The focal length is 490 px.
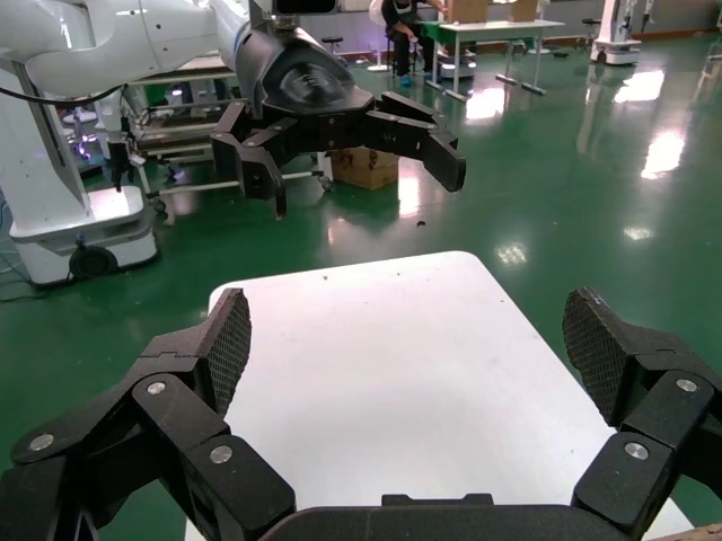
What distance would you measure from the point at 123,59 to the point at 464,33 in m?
4.542

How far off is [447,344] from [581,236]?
194.0 cm

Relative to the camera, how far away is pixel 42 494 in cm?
7.8

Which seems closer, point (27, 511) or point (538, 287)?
point (27, 511)

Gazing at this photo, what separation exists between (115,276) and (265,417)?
2.001 metres

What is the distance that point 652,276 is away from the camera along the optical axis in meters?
2.143

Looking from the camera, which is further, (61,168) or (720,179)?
(720,179)

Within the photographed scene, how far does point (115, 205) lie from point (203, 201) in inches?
31.25

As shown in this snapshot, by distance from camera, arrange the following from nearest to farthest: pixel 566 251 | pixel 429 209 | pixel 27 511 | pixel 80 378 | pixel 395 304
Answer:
pixel 27 511, pixel 395 304, pixel 80 378, pixel 566 251, pixel 429 209

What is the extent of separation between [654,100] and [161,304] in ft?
15.014

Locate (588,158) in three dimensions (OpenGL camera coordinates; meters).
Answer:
(1.581, 0.780, -3.375)

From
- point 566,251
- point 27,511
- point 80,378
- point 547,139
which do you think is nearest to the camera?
point 27,511

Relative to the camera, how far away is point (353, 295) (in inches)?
38.37

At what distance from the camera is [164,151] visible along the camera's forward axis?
3046mm

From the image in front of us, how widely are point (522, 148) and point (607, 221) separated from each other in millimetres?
1196

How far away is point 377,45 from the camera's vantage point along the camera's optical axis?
579.1cm

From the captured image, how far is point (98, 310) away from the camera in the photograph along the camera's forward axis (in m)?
2.177

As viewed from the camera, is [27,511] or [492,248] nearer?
[27,511]

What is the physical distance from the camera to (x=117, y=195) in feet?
8.275

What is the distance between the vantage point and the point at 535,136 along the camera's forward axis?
149.68 inches

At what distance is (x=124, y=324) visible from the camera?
2.092 m

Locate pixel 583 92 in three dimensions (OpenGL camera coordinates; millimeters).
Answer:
(2218, 1768, -4831)

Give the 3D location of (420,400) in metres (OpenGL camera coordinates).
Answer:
(0.089, -0.196, -0.736)
